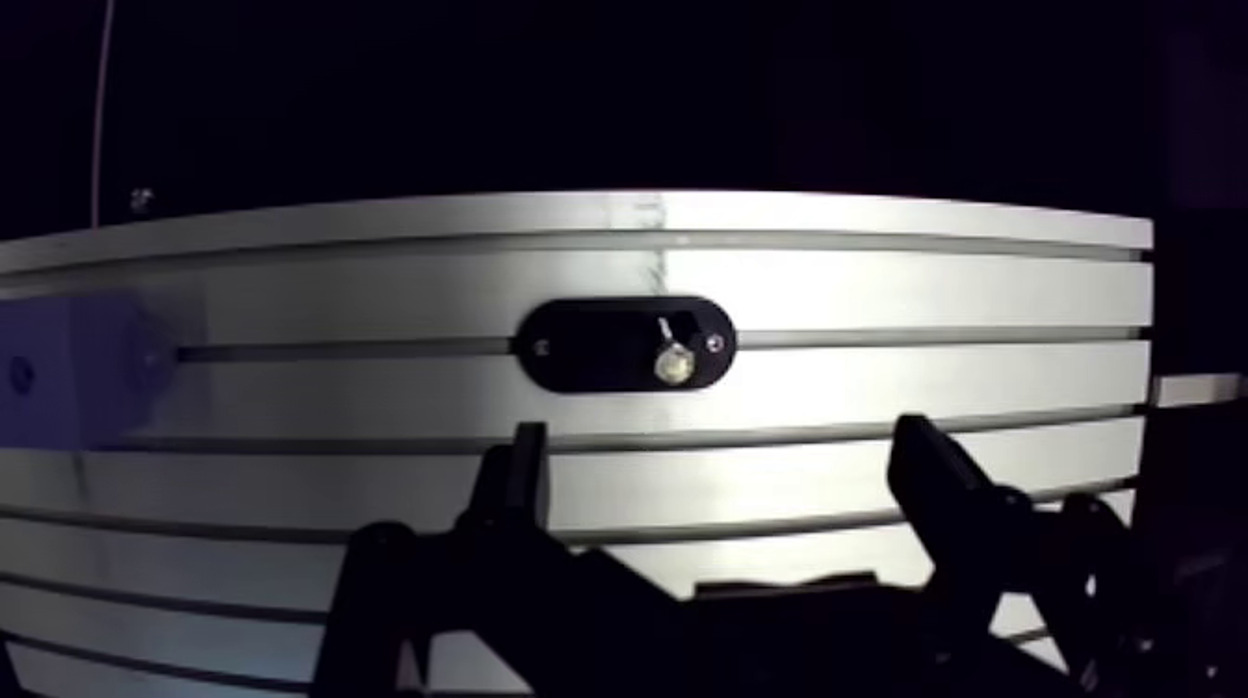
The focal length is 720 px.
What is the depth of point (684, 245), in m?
0.346
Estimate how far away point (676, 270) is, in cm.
34.4
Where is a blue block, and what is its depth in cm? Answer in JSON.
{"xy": [65, 364], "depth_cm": 26.7}
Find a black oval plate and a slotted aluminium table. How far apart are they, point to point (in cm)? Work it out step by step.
Black oval plate: at (584, 348), depth: about 33.6 cm
Slotted aluminium table: at (873, 281), depth: about 34.8 cm
Gap in the image plane: about 15.3 cm
Depth gap = 34.8 - 33.6 = 1.2 cm
Distance = sqrt(gap in the image plane^2 + depth gap^2) = sqrt(15.3^2 + 1.2^2) = 15.3 cm
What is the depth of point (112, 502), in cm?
34.6
